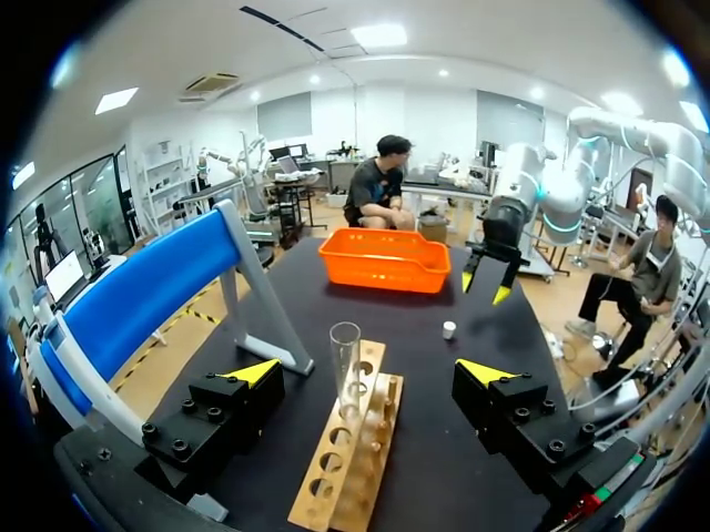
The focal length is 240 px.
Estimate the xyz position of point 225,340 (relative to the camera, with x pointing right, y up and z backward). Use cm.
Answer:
(-28.3, -12.8, -40.2)

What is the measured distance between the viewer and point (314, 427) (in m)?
0.273

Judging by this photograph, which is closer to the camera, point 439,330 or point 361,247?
point 439,330

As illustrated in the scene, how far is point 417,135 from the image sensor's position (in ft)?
14.256

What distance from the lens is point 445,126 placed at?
410.3 centimetres

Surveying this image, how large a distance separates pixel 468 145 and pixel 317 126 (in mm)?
3463

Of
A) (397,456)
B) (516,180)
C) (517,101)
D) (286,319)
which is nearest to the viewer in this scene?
(397,456)

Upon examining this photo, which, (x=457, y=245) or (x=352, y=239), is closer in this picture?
(x=352, y=239)

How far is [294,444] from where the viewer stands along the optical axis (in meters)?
0.246

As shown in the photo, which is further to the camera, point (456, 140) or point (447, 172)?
point (456, 140)

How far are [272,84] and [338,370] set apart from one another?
198.09 inches

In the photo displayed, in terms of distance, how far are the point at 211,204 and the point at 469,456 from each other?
17.854ft

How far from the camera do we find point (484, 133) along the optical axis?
3975 mm

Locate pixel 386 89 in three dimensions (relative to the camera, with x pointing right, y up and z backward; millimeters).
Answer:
(426, 3989, -3800)

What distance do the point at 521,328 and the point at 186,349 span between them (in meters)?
1.851

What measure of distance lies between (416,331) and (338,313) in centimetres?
16.0

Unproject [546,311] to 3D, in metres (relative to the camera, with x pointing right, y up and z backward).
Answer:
(1.476, -0.285, -1.508)

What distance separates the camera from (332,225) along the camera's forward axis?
3058mm

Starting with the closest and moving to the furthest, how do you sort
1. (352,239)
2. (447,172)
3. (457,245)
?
(352,239) < (447,172) < (457,245)

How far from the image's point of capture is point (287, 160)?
2.357 metres

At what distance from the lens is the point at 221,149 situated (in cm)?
402.6

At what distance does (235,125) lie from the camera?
13.790 feet

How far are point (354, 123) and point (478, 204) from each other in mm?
4226
